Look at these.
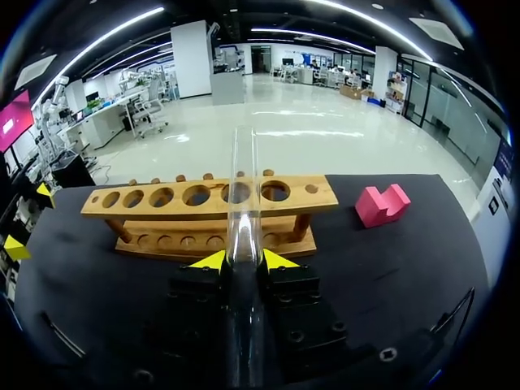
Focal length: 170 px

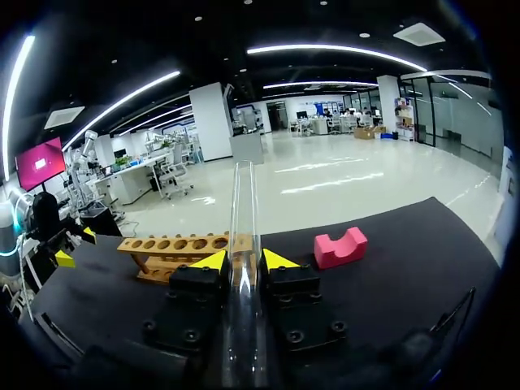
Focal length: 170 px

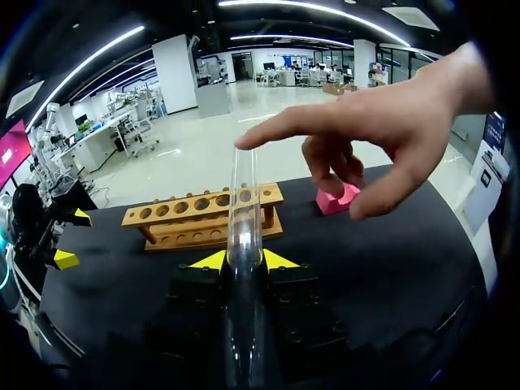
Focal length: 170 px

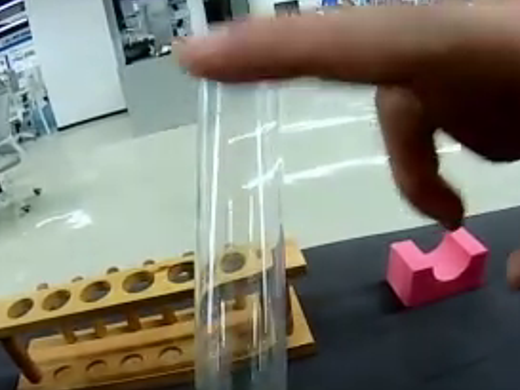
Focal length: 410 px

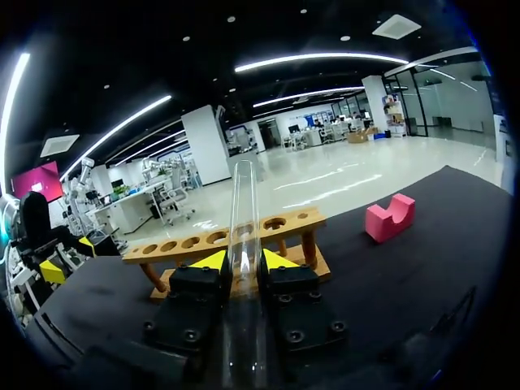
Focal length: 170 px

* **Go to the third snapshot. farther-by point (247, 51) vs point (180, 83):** 96.4 cm
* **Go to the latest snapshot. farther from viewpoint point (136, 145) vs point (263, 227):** point (136, 145)
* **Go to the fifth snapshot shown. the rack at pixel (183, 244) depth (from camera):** 17.0 cm
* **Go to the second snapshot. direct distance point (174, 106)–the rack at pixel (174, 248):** 614.2 cm
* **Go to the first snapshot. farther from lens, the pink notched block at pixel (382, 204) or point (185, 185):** the pink notched block at pixel (382, 204)
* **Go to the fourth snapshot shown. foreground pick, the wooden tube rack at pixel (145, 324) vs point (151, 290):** point (151, 290)
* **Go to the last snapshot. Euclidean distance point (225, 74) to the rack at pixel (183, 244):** 387.6 cm
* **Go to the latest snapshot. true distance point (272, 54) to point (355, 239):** 372.5 cm
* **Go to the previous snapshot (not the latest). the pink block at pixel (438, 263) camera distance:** 31.7 cm
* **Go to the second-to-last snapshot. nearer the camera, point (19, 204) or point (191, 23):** point (19, 204)
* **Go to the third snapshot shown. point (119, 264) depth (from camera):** 23.2 cm
